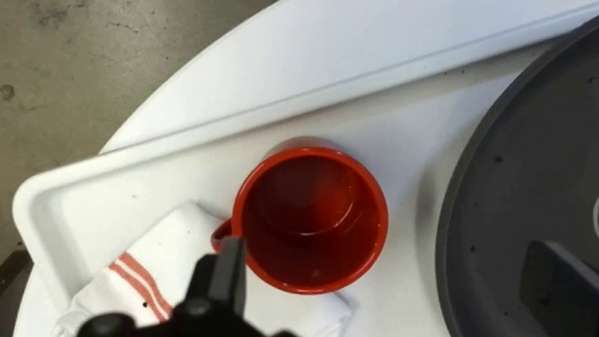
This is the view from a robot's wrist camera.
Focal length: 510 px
Q: Say the depth of the pan located at (x=535, y=122).
A: 0.356 m
Q: depth of the tray located at (x=87, y=199)
A: 0.386 m
Q: Estimate the distance from the camera to the empty cup located at (x=311, y=227).
A: 0.378 m
Q: Not the pixel distance, the real one: how far is the empty cup located at (x=311, y=227) from the tray located at (x=87, y=199)?
A: 0.174 m
Q: Please report the distance between the lens and the point at (x=570, y=325).
A: 0.135 m
Q: For this photo, is the point at (x=372, y=138) or the point at (x=590, y=294) closer to the camera?
A: the point at (x=590, y=294)
